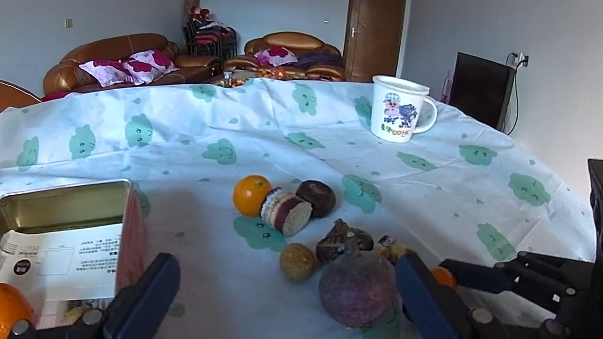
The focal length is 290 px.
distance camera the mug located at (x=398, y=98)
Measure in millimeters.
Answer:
419 mm
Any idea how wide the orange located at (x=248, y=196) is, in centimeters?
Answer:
2.8 cm
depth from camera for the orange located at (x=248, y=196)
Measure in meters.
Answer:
0.242 m
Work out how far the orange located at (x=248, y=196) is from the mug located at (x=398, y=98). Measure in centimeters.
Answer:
30.7 cm
